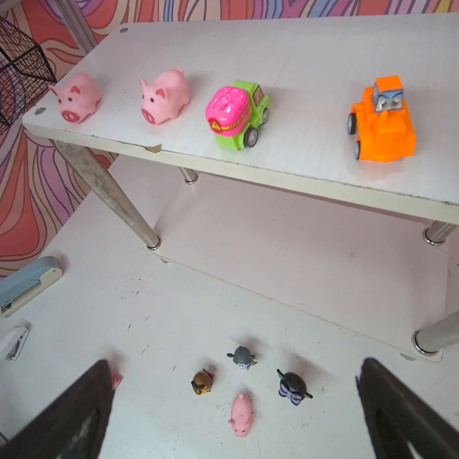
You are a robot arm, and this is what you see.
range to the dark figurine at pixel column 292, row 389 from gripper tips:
13.1 inches.
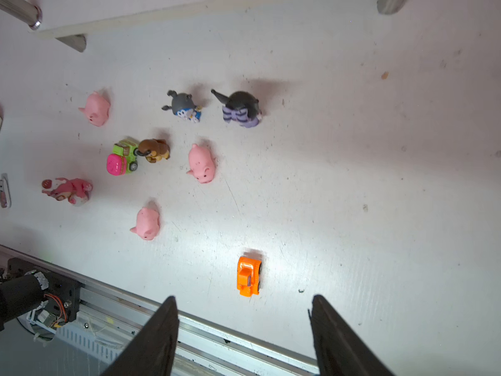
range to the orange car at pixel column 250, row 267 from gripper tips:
7.2 inches.
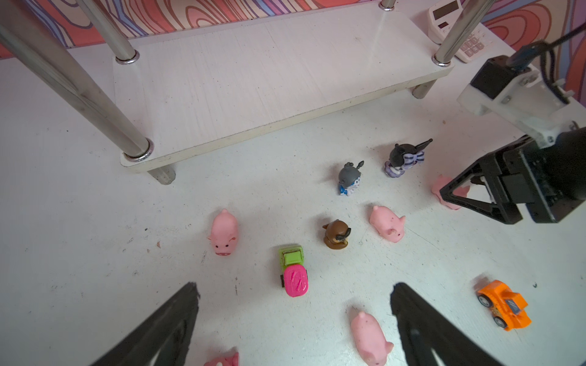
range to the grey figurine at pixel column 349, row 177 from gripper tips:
7.5 inches.
